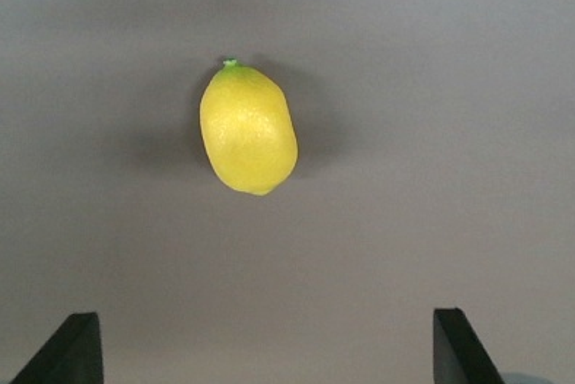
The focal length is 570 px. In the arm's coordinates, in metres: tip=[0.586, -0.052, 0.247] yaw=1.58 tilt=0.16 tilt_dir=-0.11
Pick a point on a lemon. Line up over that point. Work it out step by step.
Lemon: pixel (245, 120)
Spot straight below the gripper: (291, 111)
Error right in the image: about -0.028 m
Error up in the image: about 0.002 m
Image right, in the arm's axes = (cos(yaw), sin(yaw)) = (cos(1.58), sin(1.58)) = (-0.009, 1.000)
Image up, in the arm's axes = (-sin(yaw), cos(yaw)) = (-1.000, -0.009)
Move = error right * image right + error up * image up = -0.028 * (-0.009, 1.000) + 0.002 * (-1.000, -0.009) = (-0.002, -0.028) m
Target = tip + move = (0.586, -0.052) + (-0.002, -0.028) = (0.584, -0.080) m
Length of the move = sqrt((-0.002)^2 + (-0.028)^2) = 0.028 m
Lined up already (within 0.02 m)? 0.028 >= 0.02, so no
